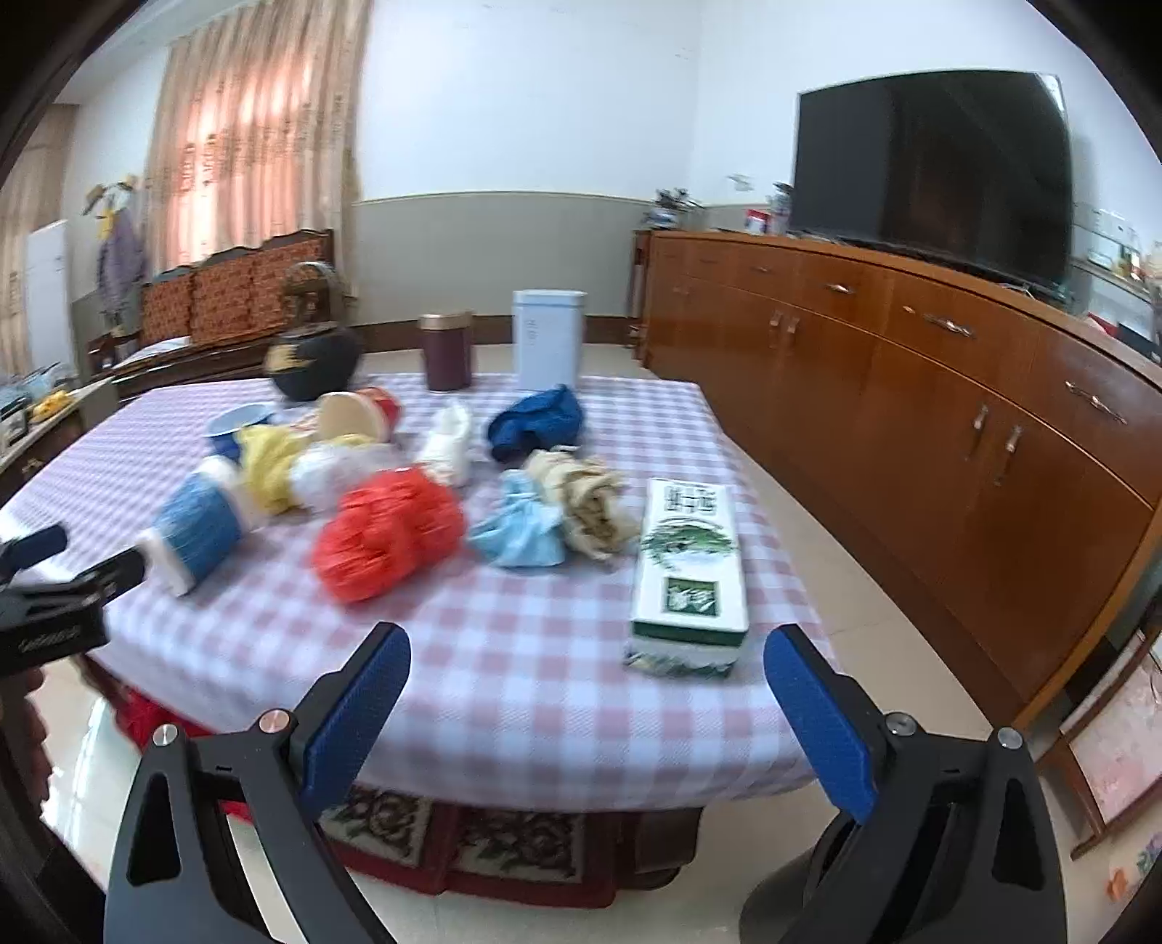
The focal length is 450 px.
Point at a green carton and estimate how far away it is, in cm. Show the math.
Position in the image: (688, 563)
Edge pixels: (635, 571), (745, 585)
Size in pixels = √((745 - 635)² + (585 - 571)²) = 111 px
Physical size ≈ 5.5 cm
Distance from the camera = focal length · physical size / size in pixels = 450 · 5.5 / 111 = 22.3 cm
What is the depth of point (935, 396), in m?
0.71
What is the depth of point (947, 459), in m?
0.70
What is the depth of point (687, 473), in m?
0.38
